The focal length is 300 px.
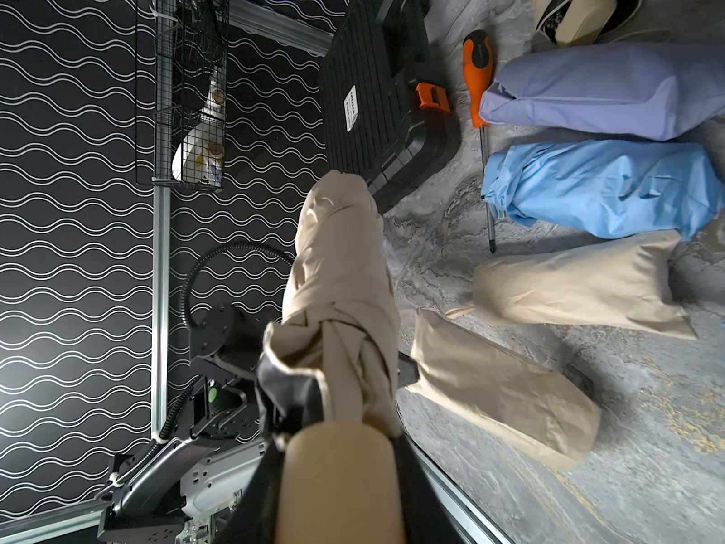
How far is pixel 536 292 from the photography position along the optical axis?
29.7 centimetres

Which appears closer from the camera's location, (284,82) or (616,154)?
(616,154)

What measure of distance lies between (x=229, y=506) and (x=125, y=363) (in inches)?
29.68

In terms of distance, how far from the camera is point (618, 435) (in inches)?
11.25

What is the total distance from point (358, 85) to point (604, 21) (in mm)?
345

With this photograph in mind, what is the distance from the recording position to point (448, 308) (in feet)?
1.471

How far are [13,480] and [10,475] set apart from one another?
0.013m

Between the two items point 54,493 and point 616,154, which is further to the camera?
point 54,493

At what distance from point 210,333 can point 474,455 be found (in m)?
0.359

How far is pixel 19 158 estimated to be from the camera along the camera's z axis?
49.3cm

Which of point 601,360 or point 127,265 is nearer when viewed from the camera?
point 601,360

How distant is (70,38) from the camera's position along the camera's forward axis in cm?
50.9

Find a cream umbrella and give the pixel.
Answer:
[338, 283]

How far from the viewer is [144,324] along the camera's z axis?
0.630m

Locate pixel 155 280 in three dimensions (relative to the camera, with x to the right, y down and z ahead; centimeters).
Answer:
(-43.8, 1.6, 60.9)

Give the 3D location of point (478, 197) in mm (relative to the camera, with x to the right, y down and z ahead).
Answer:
(149, -91, 406)

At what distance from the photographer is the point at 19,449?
0.550 metres

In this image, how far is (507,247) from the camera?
1.221 feet
